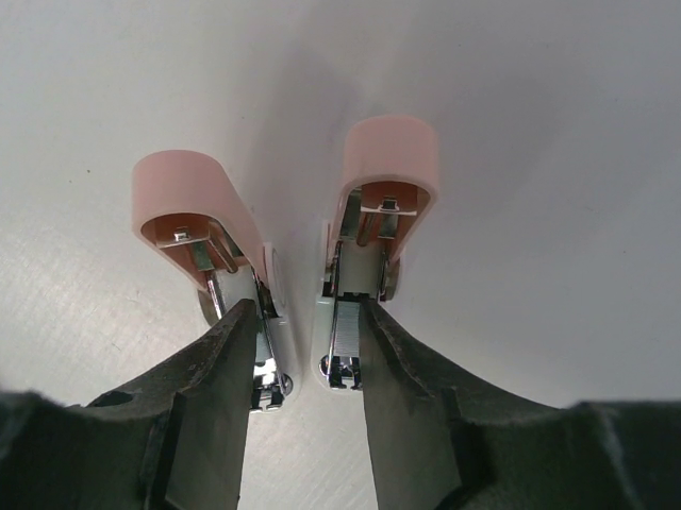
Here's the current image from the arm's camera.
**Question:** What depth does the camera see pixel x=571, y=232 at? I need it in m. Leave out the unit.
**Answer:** 0.174

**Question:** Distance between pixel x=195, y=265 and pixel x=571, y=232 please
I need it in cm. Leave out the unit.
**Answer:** 13.5

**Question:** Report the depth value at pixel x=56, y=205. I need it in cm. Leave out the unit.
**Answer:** 16.0

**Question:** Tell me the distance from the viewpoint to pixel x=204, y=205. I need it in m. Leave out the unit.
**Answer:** 0.099

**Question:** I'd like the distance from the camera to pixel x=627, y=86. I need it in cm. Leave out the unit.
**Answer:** 16.5

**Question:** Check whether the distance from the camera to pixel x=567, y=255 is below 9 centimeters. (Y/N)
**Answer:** N.

